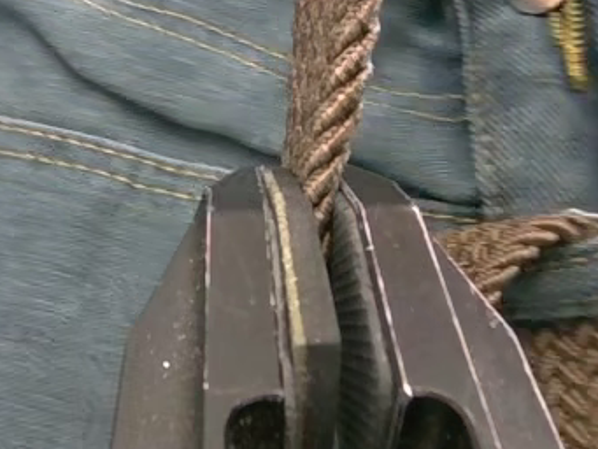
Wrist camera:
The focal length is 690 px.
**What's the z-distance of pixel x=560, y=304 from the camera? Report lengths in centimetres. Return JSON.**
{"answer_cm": 12.0}

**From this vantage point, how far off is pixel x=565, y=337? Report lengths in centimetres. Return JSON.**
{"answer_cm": 12.0}

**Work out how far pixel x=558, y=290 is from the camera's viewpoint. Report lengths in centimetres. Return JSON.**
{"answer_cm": 12.0}

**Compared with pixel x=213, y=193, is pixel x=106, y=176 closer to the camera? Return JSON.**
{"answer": false}

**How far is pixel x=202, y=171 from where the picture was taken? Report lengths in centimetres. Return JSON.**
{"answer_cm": 15.6}

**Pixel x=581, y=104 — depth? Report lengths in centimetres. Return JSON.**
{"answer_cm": 13.8}

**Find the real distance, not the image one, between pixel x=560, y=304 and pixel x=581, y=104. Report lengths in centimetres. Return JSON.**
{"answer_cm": 4.3}

